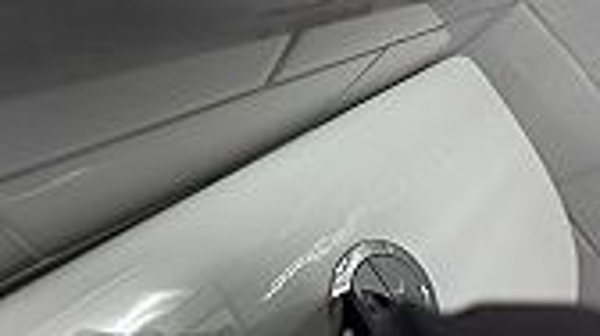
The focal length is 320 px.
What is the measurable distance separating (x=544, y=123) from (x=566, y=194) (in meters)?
0.068

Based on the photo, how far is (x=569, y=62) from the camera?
265mm

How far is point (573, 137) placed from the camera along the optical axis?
0.273 m

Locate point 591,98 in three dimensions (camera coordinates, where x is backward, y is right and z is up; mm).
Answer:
(-260, 242, 64)

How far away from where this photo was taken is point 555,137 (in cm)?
28.4

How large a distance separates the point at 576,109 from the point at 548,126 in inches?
0.97

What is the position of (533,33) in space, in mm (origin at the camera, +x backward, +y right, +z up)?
(-282, 212, 127)

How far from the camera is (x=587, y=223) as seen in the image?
0.286 meters

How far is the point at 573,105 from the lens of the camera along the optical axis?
270 millimetres

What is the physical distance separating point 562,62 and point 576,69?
1.2 cm

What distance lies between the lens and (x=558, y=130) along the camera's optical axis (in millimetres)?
281

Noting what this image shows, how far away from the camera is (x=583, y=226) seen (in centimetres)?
28.9

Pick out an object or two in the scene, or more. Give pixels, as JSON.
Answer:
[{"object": "flush button", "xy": [383, 277]}, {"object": "wall tiles", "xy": [180, 180]}]

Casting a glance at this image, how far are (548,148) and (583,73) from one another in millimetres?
66

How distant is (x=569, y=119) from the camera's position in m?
0.275
